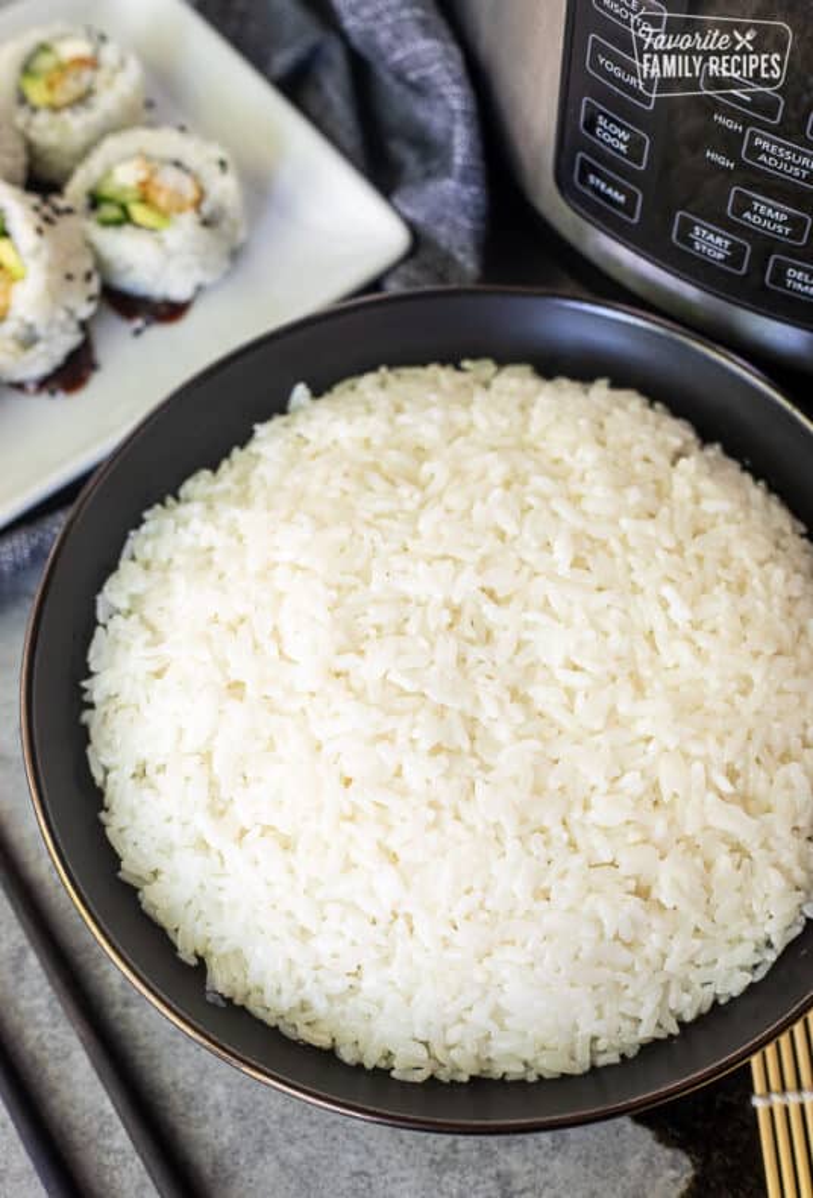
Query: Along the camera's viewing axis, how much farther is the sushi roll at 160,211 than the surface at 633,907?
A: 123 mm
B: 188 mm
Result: A
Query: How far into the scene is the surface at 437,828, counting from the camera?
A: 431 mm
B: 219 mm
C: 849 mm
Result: A
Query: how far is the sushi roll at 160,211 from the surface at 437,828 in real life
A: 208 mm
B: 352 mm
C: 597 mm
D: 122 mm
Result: A
